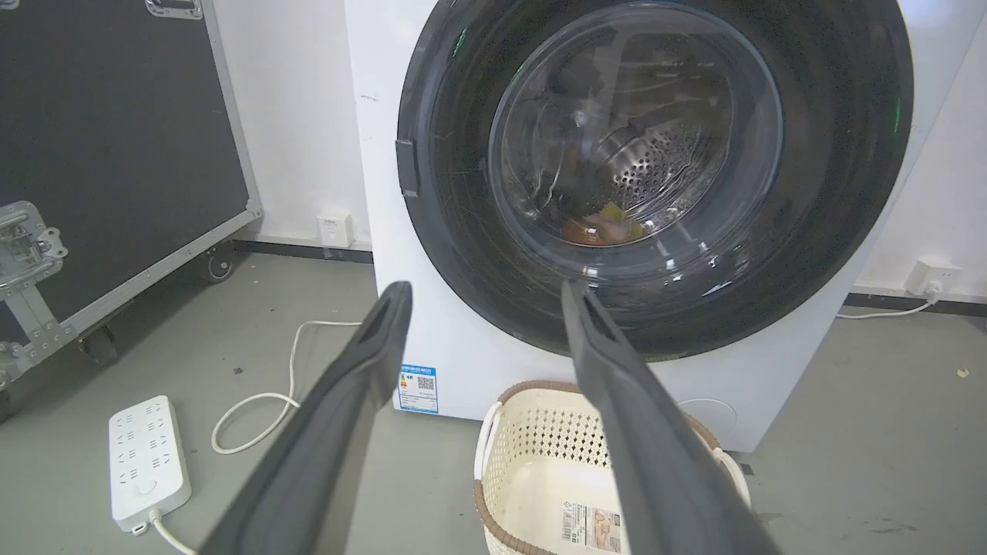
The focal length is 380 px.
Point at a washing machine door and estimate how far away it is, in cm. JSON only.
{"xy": [840, 193], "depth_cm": 35.8}
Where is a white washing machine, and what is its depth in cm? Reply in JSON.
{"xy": [463, 361], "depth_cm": 59.0}
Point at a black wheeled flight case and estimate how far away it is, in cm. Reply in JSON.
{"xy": [116, 153], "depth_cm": 72.0}
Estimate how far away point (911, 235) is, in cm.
92.1
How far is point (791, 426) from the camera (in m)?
0.69
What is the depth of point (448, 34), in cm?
35.7
